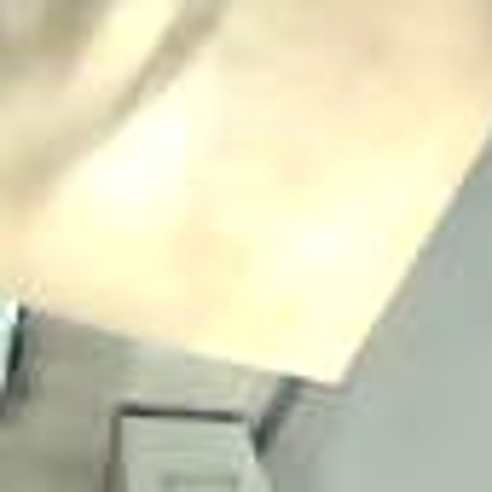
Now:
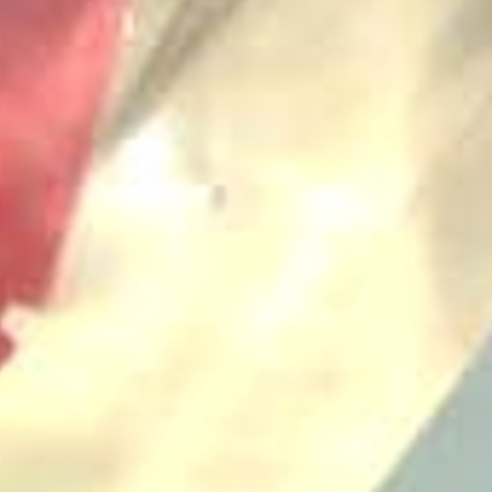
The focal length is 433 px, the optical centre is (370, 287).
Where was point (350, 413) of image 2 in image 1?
[396, 113]
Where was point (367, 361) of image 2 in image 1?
[416, 43]
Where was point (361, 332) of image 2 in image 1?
[412, 3]
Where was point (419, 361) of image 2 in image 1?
[466, 70]
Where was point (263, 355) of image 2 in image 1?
out of view
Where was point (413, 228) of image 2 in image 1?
out of view
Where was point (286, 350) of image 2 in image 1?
out of view
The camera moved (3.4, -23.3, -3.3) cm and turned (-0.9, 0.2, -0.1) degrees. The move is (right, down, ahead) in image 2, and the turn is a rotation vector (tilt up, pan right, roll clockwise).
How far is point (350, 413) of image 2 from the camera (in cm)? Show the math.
Same point in image 1: (396, 113)
Lens distortion: too large to triangulate
Estimated depth ≈ 33.6 cm
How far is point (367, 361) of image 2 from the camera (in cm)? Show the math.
Same point in image 1: (416, 43)
Lens distortion: too large to triangulate
Estimated depth ≈ 31.5 cm
